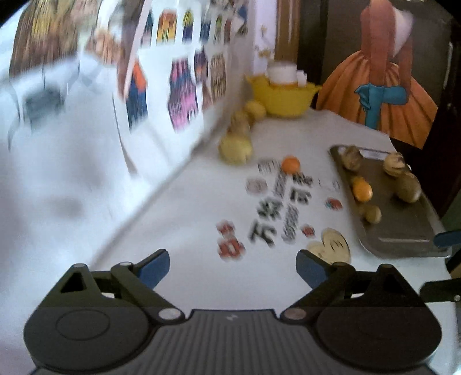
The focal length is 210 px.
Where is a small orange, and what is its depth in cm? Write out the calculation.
Position in the image: (289, 164)
Endpoints: (290, 155), (290, 174)
Size in the image = 174 − 155 = 19 px
True size ≈ 3.3 cm
Depth = focal length × true size ÷ size in the image = 210 × 3.3 ÷ 19 = 36.5 cm
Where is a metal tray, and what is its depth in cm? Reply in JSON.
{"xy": [403, 227], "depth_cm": 26.9}
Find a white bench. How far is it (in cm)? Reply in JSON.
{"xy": [201, 283], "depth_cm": 21.5}
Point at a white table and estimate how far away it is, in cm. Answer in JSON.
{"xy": [186, 230], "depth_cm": 26.8}
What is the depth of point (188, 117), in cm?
33.1
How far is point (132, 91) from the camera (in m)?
0.20
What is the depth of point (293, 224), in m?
0.28
